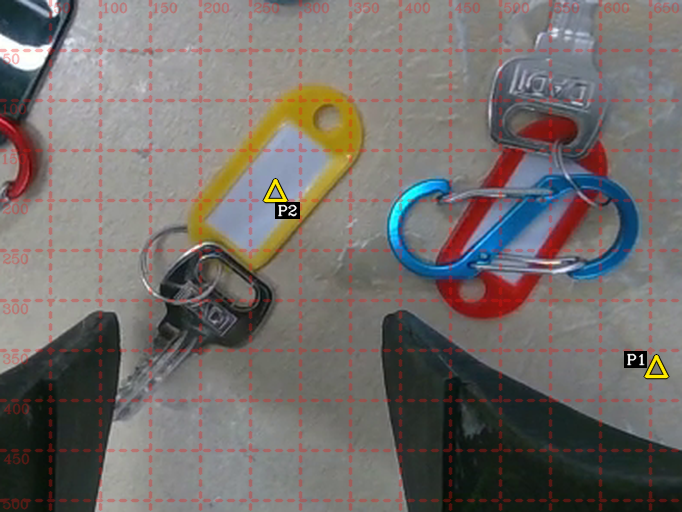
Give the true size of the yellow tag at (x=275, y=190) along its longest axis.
1.7 inches
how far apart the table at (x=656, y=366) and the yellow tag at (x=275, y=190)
3.9 inches
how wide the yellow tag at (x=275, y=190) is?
0.9 inches
